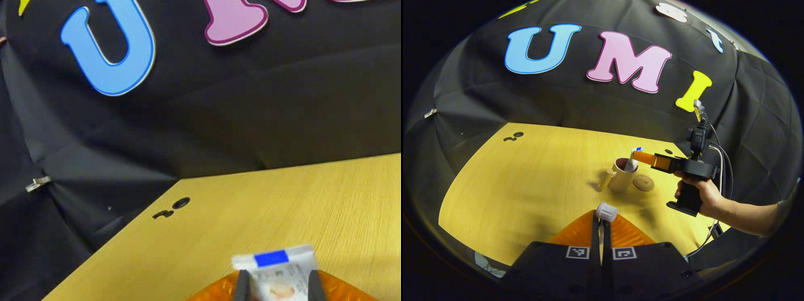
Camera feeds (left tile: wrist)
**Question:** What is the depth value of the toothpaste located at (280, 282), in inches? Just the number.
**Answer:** 5.2

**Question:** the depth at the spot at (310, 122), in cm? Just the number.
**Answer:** 46.0

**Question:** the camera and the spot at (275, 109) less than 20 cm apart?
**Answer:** no

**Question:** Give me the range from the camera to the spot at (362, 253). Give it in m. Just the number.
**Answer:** 0.248

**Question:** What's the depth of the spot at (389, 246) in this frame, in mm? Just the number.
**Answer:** 232

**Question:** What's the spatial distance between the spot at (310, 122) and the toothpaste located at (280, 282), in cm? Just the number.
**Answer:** 39.6

